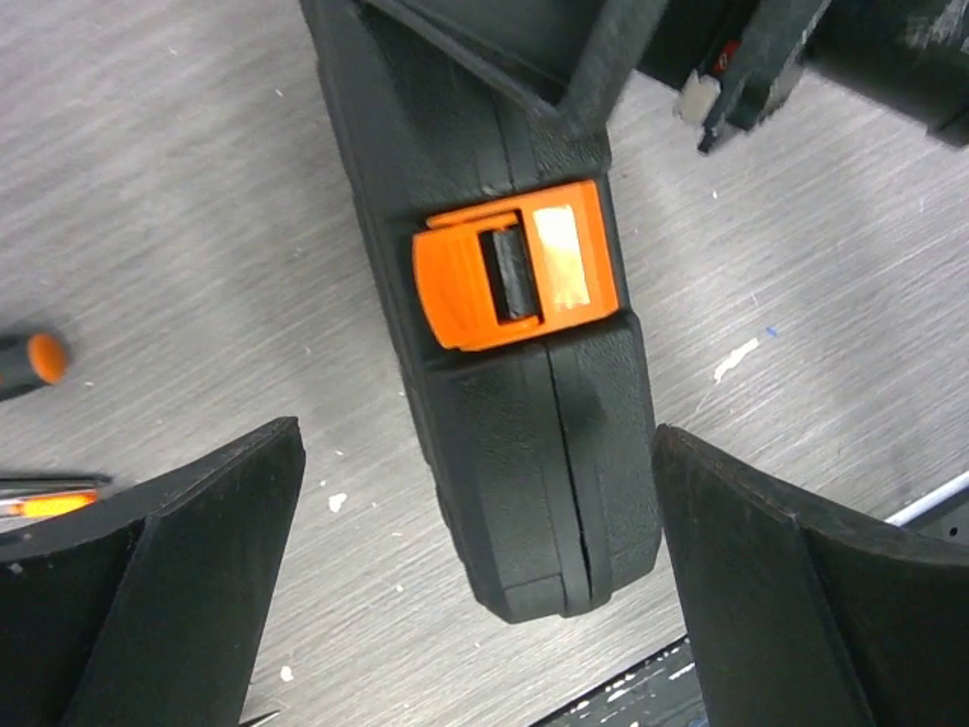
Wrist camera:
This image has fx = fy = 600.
Input: Assuming they are the same real size, which would fill more of this camera's frame, the orange latch at [556, 223] or the large screwdriver at [35, 356]?
1. the large screwdriver 2. the orange latch
Output: 2
Input: From the camera's view, a person staring at the orange latch at [556, 223] hears 'look at the large screwdriver at [35, 356]'. Which way do they turn, left or right?
1. right 2. left
Output: 2
Input: Would a depth camera at this viewpoint give the large screwdriver at [35, 356] a greater depth reading than the orange latch at [556, 223]?
1. no 2. yes
Output: 2
Input: Which of the orange latch at [556, 223] or the large screwdriver at [35, 356] could be slid left, as the camera sees it, without getting any closer to the other?
1. the orange latch 2. the large screwdriver
Output: 2
Input: Zoomed in at the bottom of this image and scrolling up, which of the large screwdriver at [35, 356] or the orange latch at [556, 223] comes into view first?
1. the large screwdriver 2. the orange latch
Output: 1
